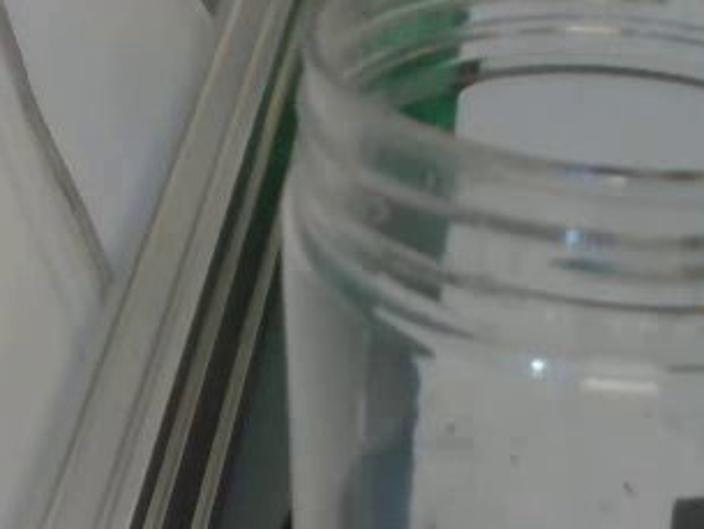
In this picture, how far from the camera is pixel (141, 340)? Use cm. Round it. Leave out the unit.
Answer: 64
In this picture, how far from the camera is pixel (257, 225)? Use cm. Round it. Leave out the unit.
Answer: 72
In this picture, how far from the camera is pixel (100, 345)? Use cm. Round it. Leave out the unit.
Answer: 66
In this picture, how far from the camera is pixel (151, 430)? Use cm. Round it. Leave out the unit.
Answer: 59
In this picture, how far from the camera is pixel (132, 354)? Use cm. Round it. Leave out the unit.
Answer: 64
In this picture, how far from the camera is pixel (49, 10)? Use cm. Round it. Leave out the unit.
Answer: 75
